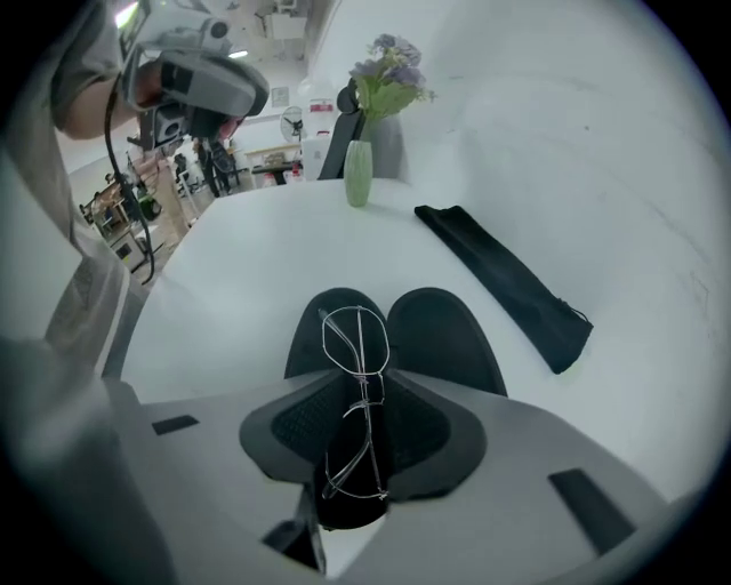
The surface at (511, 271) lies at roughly 21.7 cm from the camera.
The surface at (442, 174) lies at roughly 35.0 cm from the camera.
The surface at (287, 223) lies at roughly 28.3 cm from the camera.
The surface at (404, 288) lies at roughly 19.9 cm from the camera.
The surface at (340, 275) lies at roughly 20.5 cm from the camera.
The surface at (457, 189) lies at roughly 32.7 cm from the camera.
